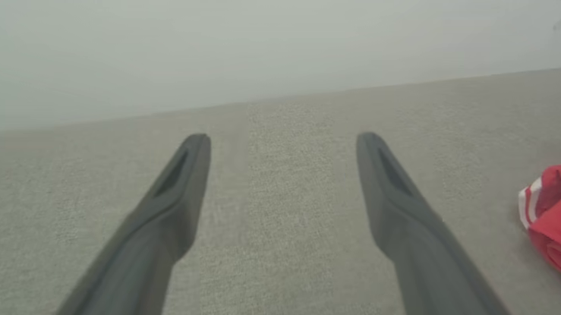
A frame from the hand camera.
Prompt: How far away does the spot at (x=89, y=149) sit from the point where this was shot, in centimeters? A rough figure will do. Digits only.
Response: 38

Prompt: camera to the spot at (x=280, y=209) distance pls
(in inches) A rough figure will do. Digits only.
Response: 11

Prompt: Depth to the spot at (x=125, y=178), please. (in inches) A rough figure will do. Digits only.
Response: 13

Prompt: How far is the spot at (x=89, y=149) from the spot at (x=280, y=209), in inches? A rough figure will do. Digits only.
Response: 8

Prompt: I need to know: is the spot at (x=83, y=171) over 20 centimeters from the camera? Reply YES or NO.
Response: YES

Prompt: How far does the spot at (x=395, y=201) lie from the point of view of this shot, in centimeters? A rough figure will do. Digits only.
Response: 8

